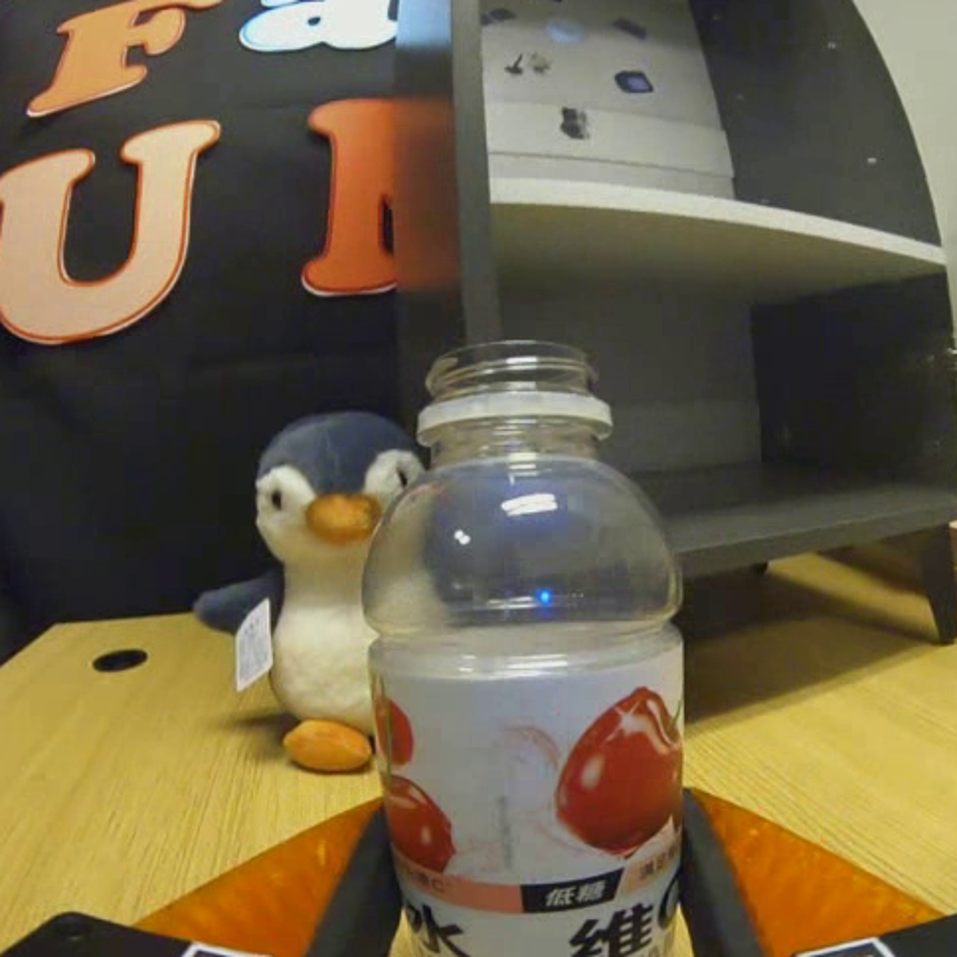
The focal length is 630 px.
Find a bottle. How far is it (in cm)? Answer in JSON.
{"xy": [530, 728], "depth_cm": 9.9}
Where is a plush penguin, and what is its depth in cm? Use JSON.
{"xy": [315, 578], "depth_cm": 29.3}
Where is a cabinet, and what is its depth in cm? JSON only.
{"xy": [695, 236], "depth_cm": 28.7}
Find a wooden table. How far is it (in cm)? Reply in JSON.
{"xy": [62, 787], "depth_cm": 25.3}
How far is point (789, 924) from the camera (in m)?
0.08
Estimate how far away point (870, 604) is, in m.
0.45
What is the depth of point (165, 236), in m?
0.50
